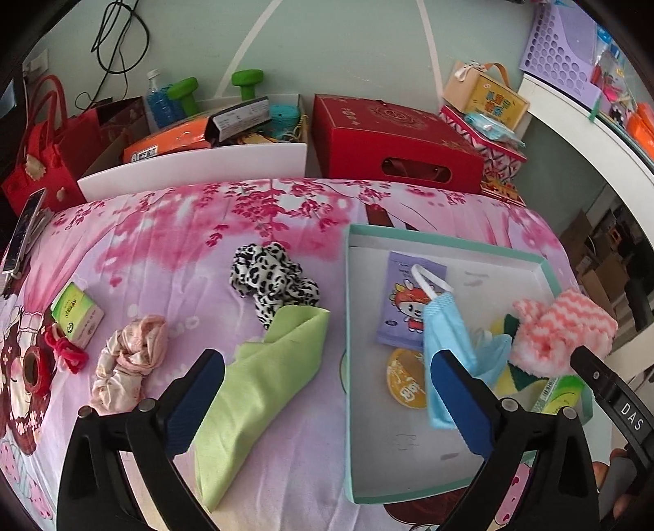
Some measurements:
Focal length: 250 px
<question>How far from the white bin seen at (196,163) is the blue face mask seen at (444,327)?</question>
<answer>35.6 cm</answer>
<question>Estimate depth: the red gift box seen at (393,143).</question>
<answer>36.9 cm</answer>
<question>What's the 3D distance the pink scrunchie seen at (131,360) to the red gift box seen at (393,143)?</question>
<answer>45.3 cm</answer>
